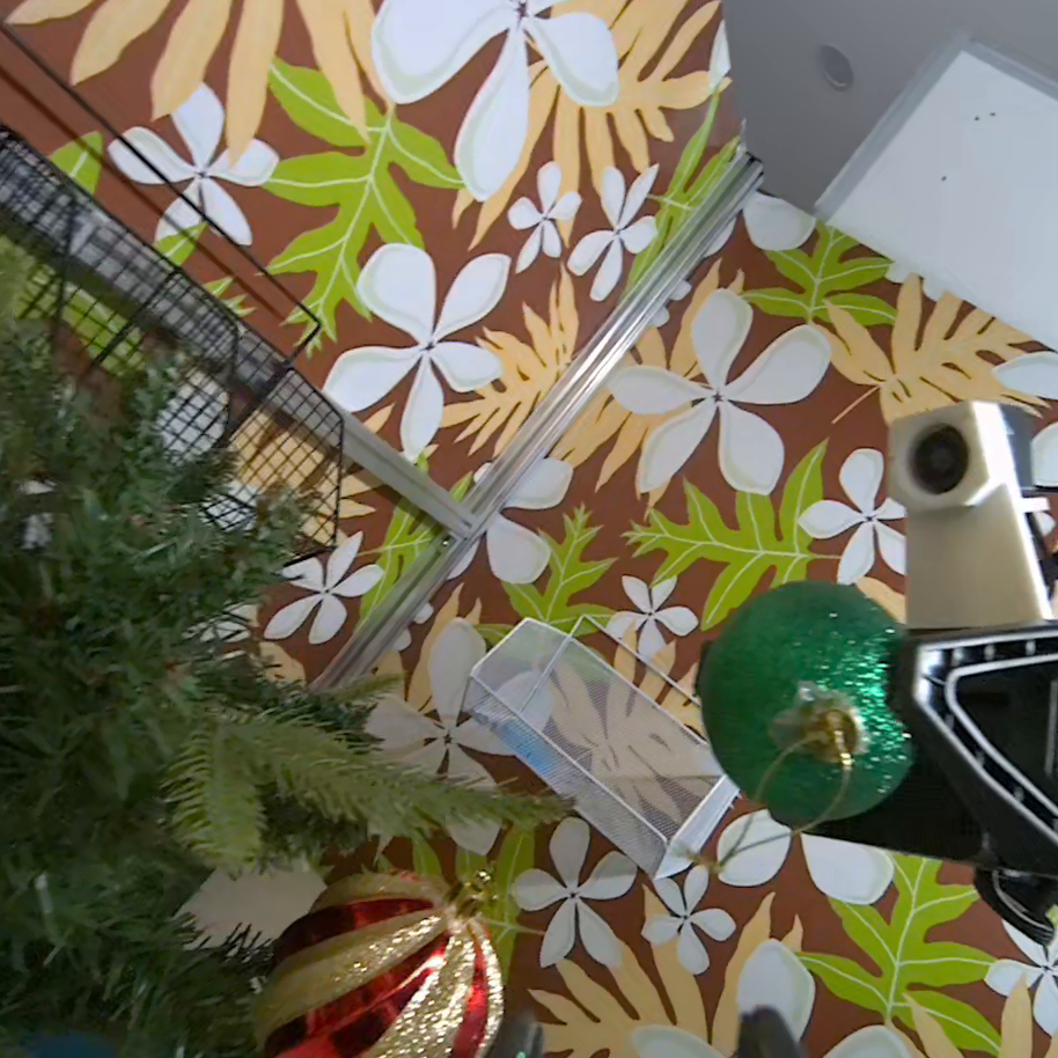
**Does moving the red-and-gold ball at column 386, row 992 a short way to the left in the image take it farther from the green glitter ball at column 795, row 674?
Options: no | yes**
yes

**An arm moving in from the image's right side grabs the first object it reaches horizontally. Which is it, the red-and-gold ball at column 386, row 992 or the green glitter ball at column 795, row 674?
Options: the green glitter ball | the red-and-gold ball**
the green glitter ball

